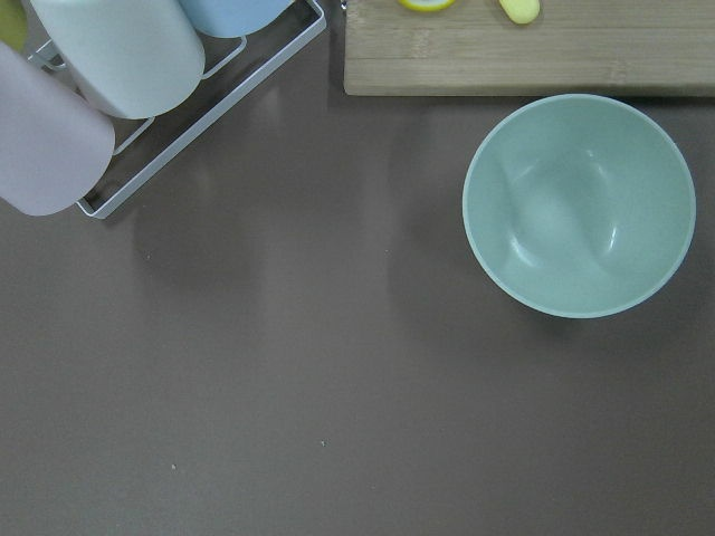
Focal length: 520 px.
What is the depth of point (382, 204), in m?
0.376
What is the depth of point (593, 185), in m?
0.359
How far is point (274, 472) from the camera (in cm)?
37.0
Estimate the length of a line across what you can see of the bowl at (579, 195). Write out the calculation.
Physical span: about 13.6 cm
Opposite edges: (579, 94), (579, 317)
Span in pixels = 317 - 94 = 223 px
